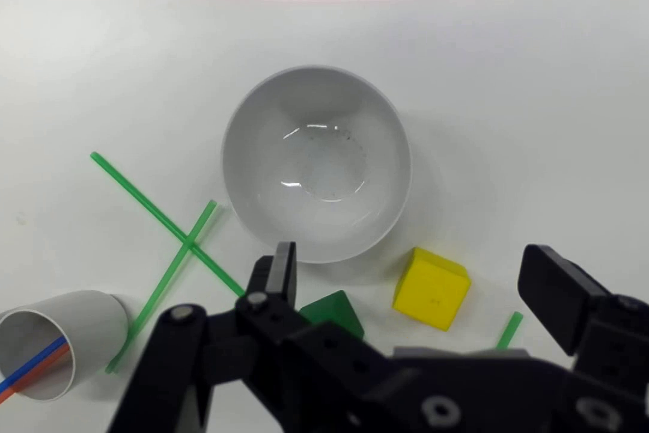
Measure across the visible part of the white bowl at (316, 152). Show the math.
Actual span ≈ 15.3 cm
Edge pixels: (316, 66), (316, 262)
Apparent span = 262 − 66 = 196 px
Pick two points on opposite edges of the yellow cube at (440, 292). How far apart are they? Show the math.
Actual span ≈ 5.3 cm
Edge pixels: (402, 275), (461, 302)
Apparent span = √((461 − 402)² + (302 − 275)²) = 65 px
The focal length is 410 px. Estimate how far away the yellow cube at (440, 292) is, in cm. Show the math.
Distance from the camera = focal length × actual span / apparent span = 410 × 5.3 / 65 = 33.4 cm
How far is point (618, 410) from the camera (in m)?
0.07
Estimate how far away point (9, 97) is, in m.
0.46
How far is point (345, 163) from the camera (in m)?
0.39
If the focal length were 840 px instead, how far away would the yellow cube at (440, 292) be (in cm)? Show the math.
Distance from the camera = focal length × actual span / apparent span = 840 × 5.3 / 65 = 68.5 cm
